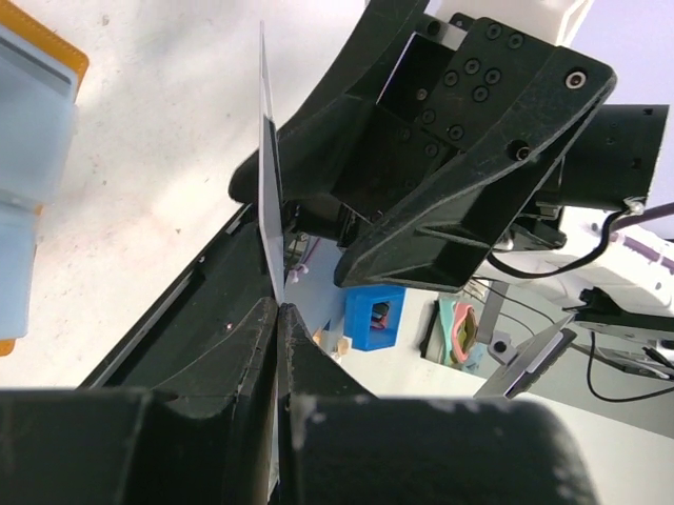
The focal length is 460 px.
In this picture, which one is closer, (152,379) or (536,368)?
(152,379)

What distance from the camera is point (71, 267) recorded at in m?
0.253

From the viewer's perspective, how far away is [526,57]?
191mm

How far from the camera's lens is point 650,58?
2.018 feet

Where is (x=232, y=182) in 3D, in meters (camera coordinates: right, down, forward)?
(-0.039, -0.026, 0.168)

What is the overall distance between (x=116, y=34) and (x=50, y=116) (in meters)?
0.071

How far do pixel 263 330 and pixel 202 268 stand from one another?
0.306 meters

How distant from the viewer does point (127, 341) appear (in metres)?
0.320

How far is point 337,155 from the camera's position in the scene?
0.706 feet

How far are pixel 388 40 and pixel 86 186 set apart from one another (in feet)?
0.598

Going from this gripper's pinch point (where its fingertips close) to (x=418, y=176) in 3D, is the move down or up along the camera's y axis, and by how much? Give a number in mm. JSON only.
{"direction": "up", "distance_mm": 54}

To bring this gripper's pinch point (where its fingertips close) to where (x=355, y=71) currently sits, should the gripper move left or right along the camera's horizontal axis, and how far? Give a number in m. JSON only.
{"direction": "right", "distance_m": 0.027}

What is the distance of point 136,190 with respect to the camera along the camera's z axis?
290mm

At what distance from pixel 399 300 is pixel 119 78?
0.840m

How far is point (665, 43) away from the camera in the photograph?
0.598 meters

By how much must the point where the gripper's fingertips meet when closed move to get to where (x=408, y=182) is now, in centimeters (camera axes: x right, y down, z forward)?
(5.2, -5.2, 7.1)

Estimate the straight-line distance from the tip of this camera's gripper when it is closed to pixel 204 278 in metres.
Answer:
0.277

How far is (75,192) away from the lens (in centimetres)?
24.3

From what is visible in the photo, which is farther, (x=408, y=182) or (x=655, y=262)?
(x=655, y=262)

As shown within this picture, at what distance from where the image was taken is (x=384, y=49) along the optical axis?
7.62 inches

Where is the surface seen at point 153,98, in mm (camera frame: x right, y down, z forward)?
(-119, -100, 286)

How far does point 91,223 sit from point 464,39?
22.2 centimetres

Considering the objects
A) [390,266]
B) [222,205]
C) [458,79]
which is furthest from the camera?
[222,205]

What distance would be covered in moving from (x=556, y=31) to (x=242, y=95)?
26.1 centimetres

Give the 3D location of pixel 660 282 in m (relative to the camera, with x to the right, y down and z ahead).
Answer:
(0.276, 0.026, 0.415)

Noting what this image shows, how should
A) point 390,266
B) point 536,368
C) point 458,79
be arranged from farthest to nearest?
point 536,368, point 458,79, point 390,266

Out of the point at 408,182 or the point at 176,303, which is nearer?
the point at 408,182
